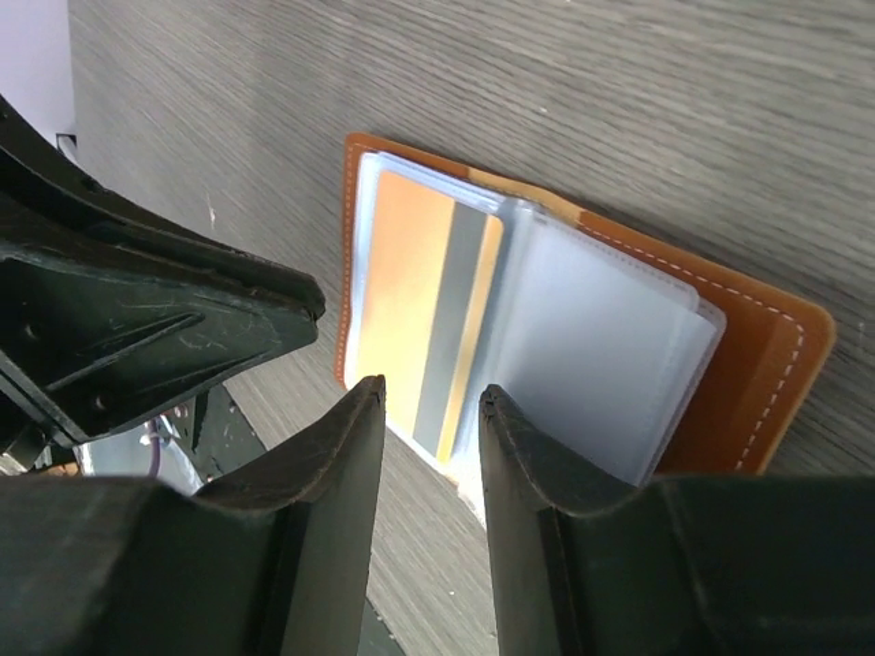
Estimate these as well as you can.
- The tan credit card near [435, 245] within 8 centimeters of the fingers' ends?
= Yes.
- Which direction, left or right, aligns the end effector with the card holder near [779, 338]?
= right
